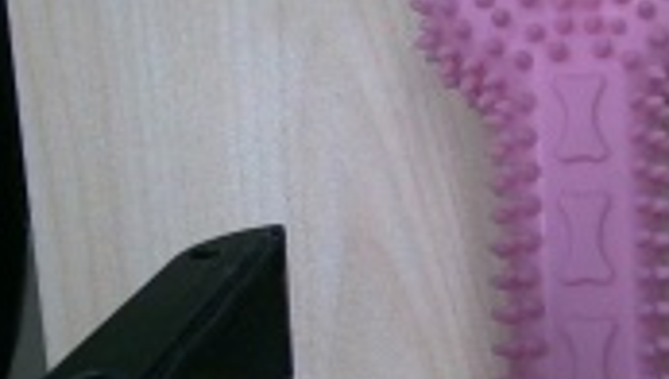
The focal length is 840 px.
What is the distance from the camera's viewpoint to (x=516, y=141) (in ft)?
0.47

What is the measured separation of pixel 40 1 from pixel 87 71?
2.1cm

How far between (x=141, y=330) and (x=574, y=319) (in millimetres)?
77

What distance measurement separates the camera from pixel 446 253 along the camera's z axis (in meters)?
0.17

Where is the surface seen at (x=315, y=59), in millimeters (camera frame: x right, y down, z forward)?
(-3, -27, 183)

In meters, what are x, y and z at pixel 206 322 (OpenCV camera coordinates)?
(-0.011, 0.012, 0.080)

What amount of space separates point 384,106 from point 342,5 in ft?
0.08

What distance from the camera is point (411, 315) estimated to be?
0.547 ft

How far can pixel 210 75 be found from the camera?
7.45 inches

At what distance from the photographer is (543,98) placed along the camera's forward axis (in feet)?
0.46

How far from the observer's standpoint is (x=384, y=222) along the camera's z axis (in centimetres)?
17.2

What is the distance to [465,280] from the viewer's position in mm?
165

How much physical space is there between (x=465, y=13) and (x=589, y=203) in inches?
1.59

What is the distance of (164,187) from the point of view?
7.37 inches

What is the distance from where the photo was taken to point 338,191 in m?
0.18

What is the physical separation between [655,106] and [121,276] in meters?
0.11

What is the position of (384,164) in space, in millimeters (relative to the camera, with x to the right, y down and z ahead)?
(11, -5, 174)
